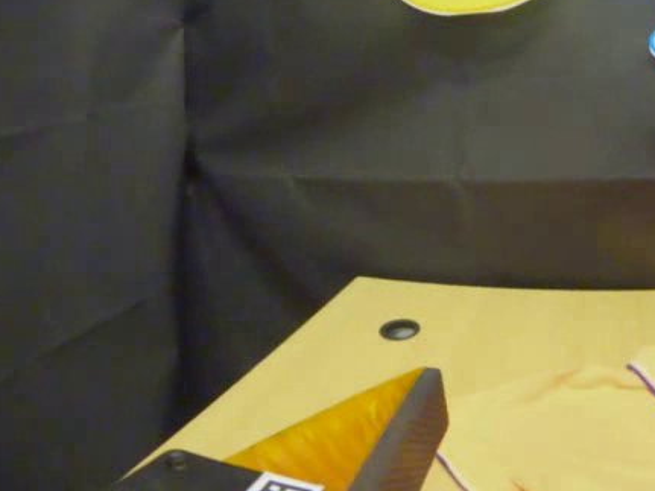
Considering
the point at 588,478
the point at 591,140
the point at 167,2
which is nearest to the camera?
the point at 588,478

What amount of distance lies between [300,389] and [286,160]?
499mm

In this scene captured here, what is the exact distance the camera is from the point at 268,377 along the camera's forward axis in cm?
63.4

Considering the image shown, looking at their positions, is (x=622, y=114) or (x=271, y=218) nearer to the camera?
(x=622, y=114)

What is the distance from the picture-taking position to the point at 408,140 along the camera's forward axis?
0.752m

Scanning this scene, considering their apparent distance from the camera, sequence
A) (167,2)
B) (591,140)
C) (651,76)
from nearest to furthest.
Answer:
(651,76), (591,140), (167,2)

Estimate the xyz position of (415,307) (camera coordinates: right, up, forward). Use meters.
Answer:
(0.130, -0.108, 0.740)

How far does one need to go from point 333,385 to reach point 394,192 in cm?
38.6

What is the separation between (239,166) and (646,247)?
788mm

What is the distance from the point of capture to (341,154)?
839 millimetres

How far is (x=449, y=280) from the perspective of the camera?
82.8 cm

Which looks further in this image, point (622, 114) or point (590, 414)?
point (622, 114)

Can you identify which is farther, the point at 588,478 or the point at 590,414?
the point at 590,414

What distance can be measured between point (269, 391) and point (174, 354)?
56.9 cm

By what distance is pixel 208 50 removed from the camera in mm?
946

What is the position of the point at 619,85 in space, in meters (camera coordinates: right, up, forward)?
(0.381, 0.241, 0.527)

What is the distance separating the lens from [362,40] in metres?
0.727

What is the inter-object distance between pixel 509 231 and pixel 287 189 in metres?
0.438

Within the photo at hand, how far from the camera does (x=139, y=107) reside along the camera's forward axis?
0.958 meters

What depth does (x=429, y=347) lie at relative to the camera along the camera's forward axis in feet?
2.069

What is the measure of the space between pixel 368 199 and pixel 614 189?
1.363 feet

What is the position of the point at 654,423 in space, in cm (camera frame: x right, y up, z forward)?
(28.6, -21.9, 37.3)

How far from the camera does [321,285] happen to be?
101.2 centimetres
